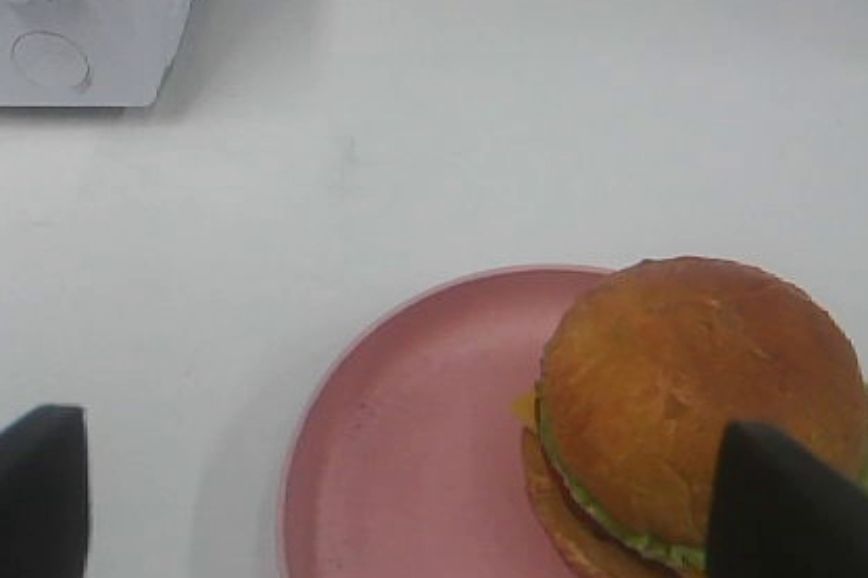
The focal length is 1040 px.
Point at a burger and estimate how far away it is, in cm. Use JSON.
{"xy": [693, 389], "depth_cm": 30.1}
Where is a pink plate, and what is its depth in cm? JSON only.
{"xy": [412, 526], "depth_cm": 37.2}
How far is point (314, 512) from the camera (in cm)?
37.3
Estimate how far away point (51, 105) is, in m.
0.530
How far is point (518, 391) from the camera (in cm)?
41.2
